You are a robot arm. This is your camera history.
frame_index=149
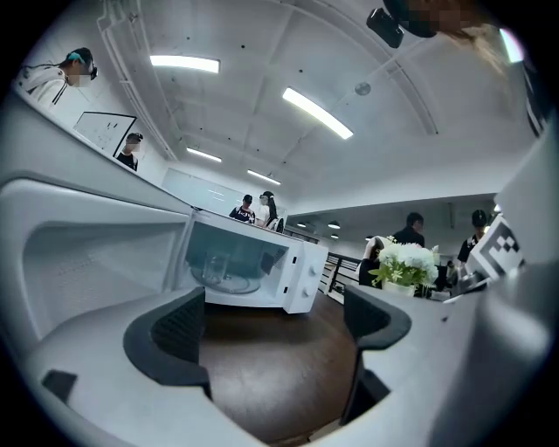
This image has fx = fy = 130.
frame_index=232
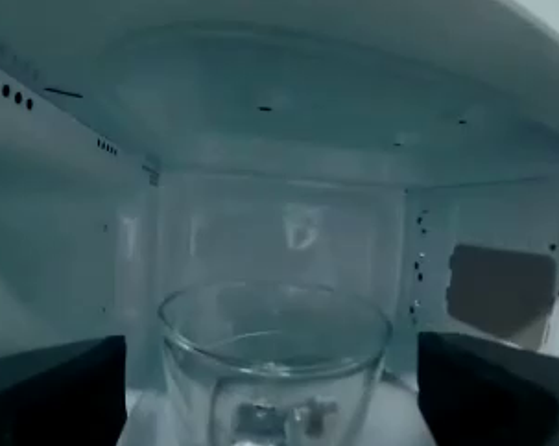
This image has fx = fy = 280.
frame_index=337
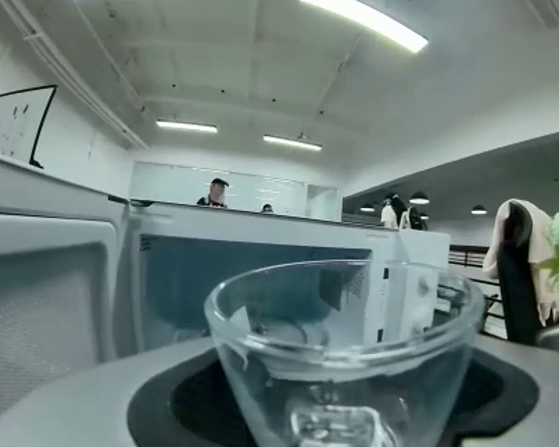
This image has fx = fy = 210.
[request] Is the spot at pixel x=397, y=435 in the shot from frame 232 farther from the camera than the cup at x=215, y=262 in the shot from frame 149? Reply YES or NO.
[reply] NO
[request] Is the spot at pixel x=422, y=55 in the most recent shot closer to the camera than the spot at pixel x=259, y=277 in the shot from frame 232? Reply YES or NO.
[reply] NO
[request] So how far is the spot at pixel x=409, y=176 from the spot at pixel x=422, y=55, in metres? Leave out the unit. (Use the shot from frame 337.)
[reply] 2.05
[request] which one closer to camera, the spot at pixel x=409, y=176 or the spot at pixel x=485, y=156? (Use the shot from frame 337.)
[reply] spot at pixel x=485, y=156
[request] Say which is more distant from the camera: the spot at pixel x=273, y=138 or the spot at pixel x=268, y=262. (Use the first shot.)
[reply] spot at pixel x=273, y=138
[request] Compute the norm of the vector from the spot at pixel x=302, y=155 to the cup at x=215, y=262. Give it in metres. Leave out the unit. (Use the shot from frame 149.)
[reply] 4.47
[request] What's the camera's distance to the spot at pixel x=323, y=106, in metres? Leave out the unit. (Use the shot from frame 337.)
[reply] 4.20
